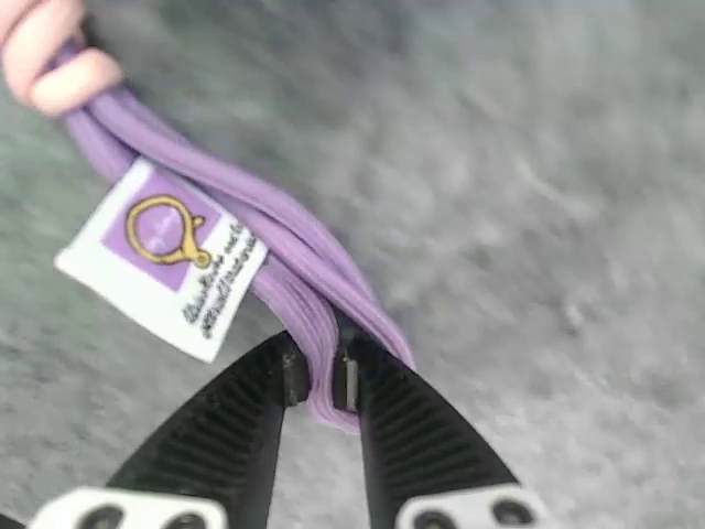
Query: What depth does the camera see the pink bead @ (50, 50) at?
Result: 7.9 centimeters
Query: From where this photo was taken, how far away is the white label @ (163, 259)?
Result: 9.5 centimeters
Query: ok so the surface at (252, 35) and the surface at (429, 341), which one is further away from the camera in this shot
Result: The surface at (429, 341)
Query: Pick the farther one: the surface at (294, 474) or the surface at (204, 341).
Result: The surface at (294, 474)
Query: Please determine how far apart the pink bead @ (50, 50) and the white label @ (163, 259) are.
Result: 3.9 centimeters
